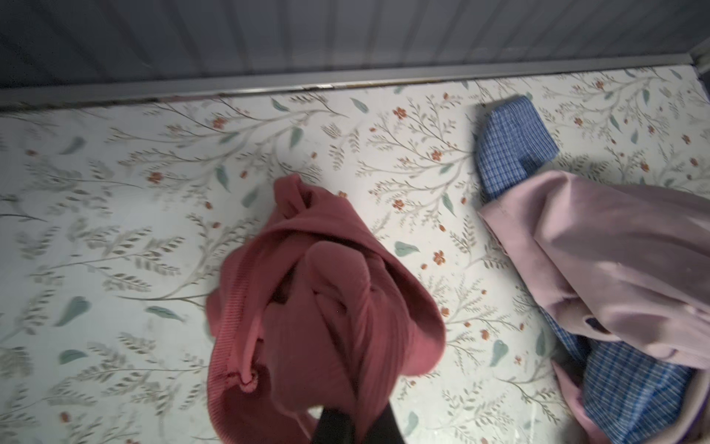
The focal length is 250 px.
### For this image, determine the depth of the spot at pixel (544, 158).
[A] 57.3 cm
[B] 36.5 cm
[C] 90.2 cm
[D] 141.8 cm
B

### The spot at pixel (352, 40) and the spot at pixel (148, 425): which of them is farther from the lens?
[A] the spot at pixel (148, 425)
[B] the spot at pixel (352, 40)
B

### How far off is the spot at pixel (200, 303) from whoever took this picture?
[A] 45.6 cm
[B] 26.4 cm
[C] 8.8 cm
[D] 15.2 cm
B

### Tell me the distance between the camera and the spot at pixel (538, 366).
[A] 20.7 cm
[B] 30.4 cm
B

